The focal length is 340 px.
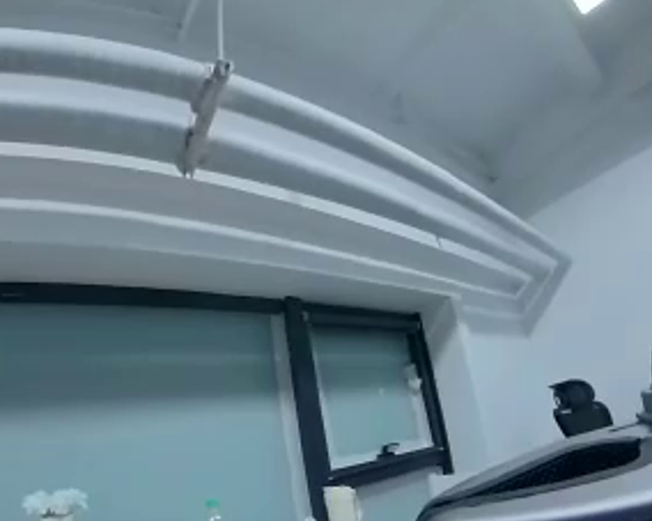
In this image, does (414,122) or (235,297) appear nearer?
(235,297)

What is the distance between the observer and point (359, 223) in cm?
161.9

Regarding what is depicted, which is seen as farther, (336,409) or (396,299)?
(396,299)

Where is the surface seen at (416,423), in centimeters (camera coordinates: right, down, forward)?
(53.4, 92.7, 180.6)

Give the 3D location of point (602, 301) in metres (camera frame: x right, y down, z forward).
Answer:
(1.893, 0.177, 2.004)

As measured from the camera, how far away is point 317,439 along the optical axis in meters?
1.35

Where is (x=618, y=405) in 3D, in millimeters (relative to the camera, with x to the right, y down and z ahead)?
(1942, 826, 1713)

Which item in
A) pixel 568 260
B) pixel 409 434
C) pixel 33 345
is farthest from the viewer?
pixel 568 260

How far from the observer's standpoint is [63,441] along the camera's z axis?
0.91 meters

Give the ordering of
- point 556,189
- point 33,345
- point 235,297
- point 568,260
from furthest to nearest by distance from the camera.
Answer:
point 556,189, point 568,260, point 235,297, point 33,345

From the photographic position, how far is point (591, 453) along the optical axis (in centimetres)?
11.8

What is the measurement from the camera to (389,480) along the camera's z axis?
150.4cm

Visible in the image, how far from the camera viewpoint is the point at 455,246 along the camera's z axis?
6.667 ft

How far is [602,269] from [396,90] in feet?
6.23

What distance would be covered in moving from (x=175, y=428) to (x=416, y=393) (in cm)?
135.9

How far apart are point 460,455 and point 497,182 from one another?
92.47 inches

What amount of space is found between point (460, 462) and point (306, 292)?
1287 millimetres

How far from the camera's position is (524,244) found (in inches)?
84.50

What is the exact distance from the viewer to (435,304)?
80.18 inches

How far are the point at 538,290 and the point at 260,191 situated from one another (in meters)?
2.20

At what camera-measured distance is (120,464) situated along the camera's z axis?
0.98m

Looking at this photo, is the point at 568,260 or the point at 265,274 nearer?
the point at 265,274

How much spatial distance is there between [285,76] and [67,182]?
1440 millimetres
